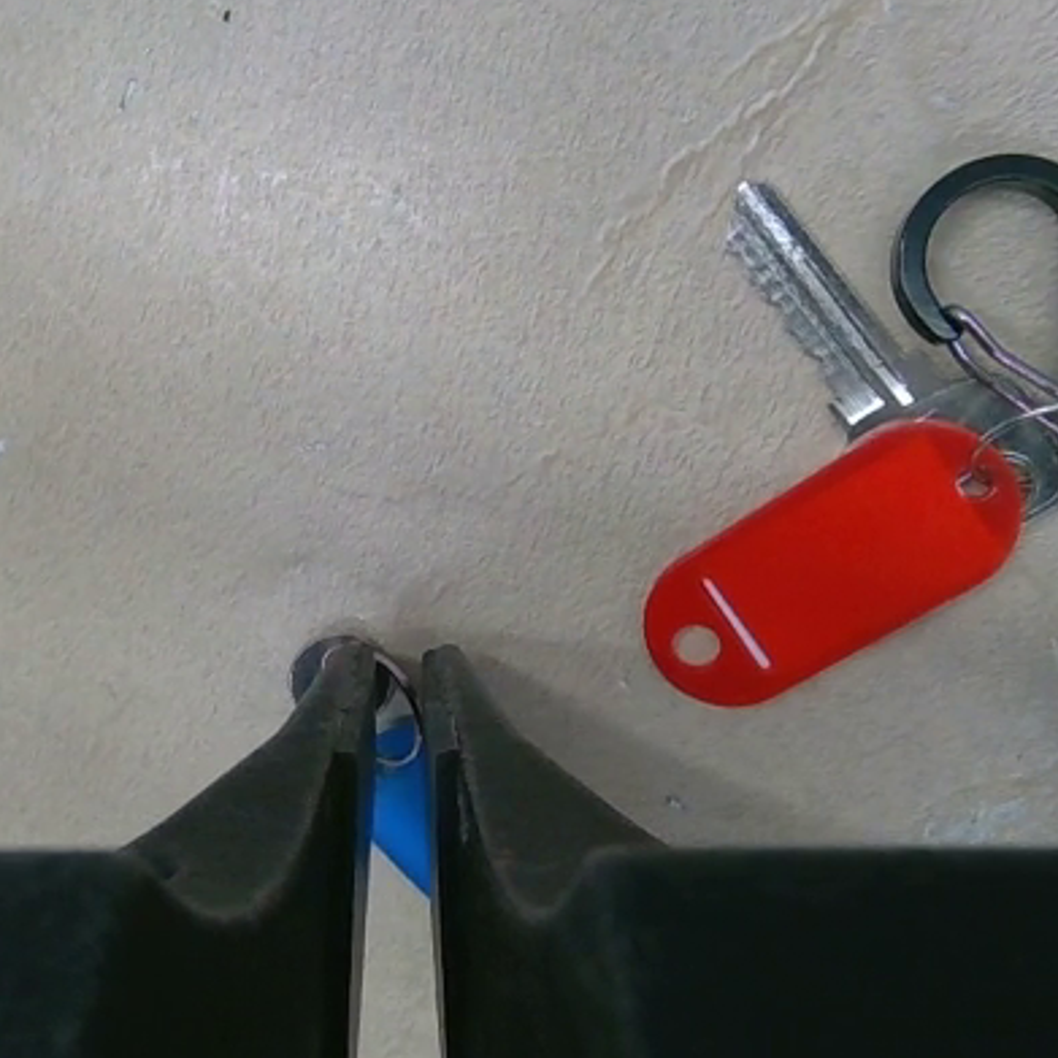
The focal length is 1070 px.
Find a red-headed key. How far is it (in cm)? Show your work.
Pixel: (913, 515)
Opposite edges: (653, 658), (1008, 462)
Size in the image = √((1008 − 653)² + (658 − 462)²) = 406 px
Real size ≈ 4.9 cm
Depth = focal length × real size / size in the image = 1070 × 4.9 / 406 = 12.9 cm
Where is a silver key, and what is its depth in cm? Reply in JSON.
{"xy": [878, 380], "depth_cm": 12.7}
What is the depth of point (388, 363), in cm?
14.6
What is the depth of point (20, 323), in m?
0.16
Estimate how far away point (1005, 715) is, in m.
0.13
